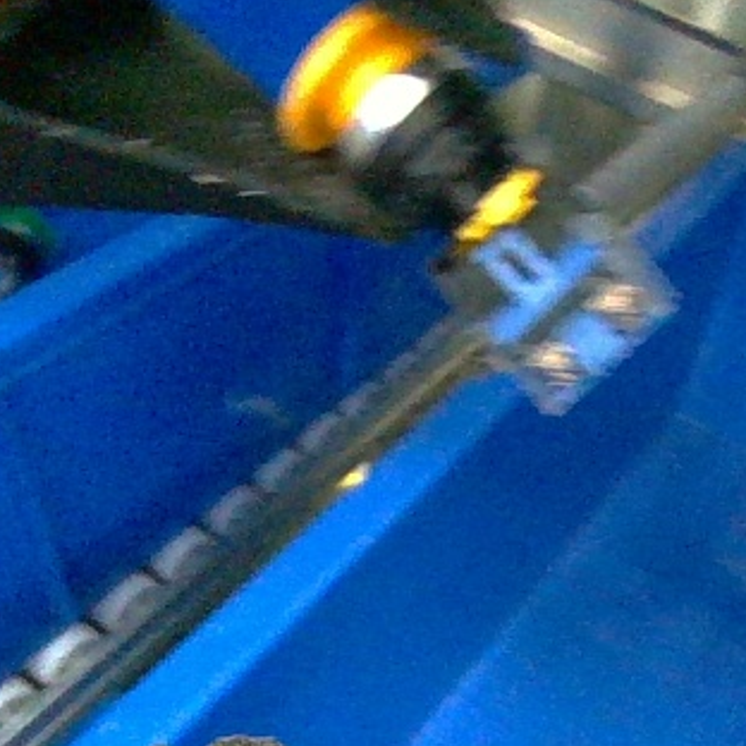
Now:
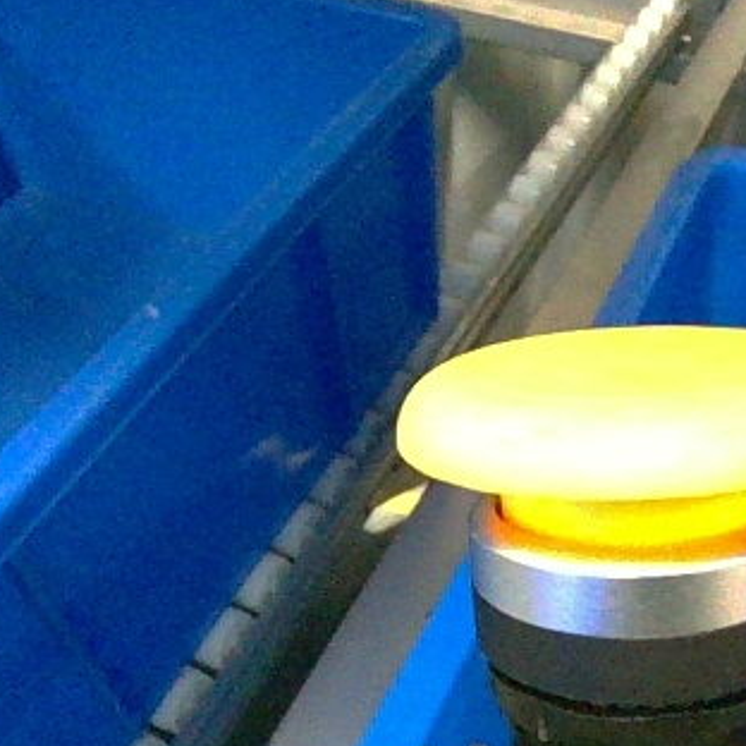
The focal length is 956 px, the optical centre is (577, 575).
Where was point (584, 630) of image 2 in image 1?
moved
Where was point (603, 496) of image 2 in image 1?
moved
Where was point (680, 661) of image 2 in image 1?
moved
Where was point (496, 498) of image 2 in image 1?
moved
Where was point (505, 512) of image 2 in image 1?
moved
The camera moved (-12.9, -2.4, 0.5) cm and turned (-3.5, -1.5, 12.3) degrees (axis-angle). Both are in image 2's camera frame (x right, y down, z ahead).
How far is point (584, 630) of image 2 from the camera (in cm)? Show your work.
Match in image 1: it moved, so can't triangulate
Depth by eye: about 7.5 cm
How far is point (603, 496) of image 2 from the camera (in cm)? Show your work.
Match in image 1: it moved, so can't triangulate
Depth by eye: about 7.0 cm
